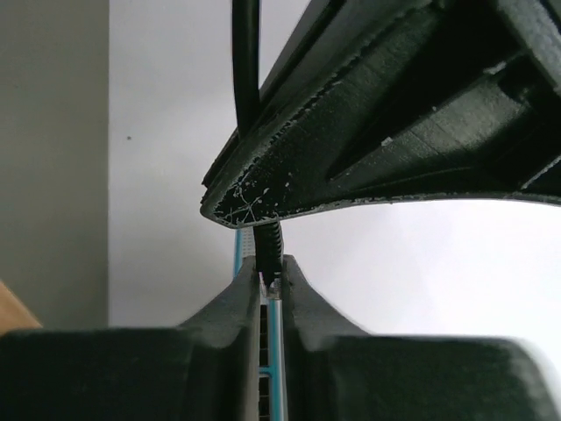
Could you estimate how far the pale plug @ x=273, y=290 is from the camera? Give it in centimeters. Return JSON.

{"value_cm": 13.7}

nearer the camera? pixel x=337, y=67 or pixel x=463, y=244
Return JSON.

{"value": "pixel x=337, y=67"}

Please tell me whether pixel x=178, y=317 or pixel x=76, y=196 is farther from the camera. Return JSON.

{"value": "pixel x=178, y=317"}

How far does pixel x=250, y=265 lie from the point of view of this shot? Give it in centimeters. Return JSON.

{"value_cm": 12.5}

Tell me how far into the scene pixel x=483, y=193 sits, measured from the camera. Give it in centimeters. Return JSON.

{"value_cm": 8.8}

